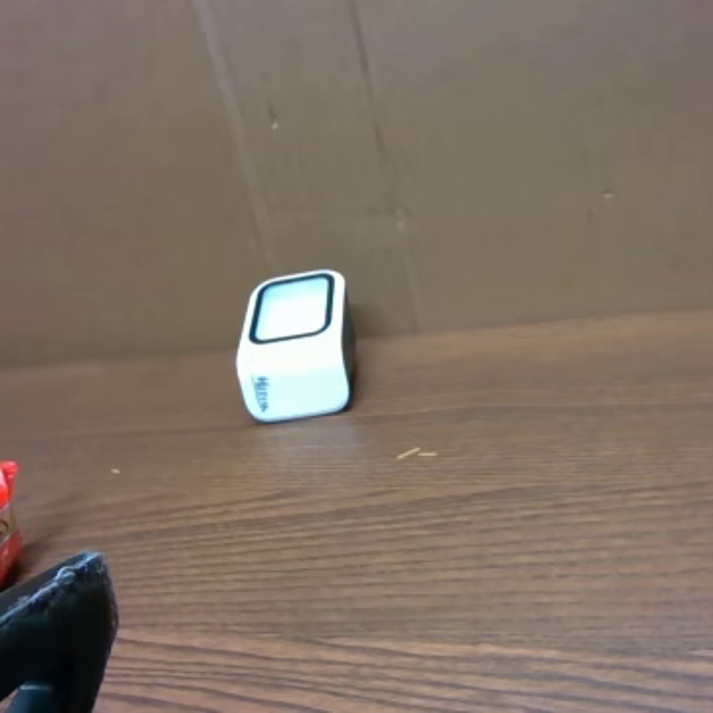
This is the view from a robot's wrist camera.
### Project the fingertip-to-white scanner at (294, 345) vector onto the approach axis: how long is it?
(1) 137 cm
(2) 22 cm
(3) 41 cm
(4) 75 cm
3

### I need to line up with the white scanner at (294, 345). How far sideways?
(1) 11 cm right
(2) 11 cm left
2

